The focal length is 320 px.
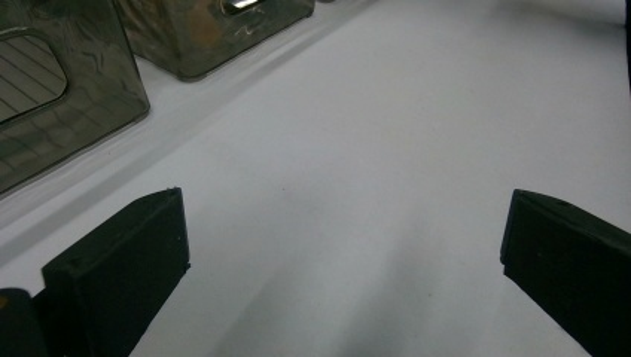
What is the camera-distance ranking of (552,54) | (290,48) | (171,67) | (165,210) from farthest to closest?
1. (552,54)
2. (290,48)
3. (171,67)
4. (165,210)

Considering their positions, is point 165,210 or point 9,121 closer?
point 165,210

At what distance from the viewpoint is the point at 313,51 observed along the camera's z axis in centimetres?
25.4

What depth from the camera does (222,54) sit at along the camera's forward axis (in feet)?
0.718

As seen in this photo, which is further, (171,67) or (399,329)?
(171,67)

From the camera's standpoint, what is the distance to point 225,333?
0.393ft

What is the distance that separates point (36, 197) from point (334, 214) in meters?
0.139

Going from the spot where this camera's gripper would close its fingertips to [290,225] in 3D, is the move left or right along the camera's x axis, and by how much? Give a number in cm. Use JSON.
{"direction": "left", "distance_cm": 2.1}

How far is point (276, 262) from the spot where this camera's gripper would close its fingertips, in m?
0.048

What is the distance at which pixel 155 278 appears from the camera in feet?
0.230

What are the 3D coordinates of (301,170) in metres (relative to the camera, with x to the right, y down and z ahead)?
(-0.008, -0.004, 0.175)

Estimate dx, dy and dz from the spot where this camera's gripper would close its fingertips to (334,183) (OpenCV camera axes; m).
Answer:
(0.000, -0.005, 0.058)

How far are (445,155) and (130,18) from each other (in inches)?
8.30

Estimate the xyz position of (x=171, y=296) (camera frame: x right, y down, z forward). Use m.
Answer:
(-0.056, 0.047, 0.126)

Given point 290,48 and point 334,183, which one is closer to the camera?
point 334,183

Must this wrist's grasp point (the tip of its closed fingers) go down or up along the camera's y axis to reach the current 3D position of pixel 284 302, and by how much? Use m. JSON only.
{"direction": "down", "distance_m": 0.043}

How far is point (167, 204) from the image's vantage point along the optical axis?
7.5cm

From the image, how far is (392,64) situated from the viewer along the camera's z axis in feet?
0.834

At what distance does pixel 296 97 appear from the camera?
0.705 feet

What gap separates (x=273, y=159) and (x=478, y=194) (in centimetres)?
11.5

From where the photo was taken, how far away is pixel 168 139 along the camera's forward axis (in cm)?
17.9

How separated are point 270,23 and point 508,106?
0.188m

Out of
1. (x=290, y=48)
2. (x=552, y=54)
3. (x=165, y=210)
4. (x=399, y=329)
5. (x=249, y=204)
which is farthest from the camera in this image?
(x=552, y=54)

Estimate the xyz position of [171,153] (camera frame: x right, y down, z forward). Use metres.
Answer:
(-0.077, -0.013, 0.173)

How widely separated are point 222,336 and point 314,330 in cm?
3.4

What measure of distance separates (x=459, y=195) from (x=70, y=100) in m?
0.197

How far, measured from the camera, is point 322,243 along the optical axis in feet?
0.486
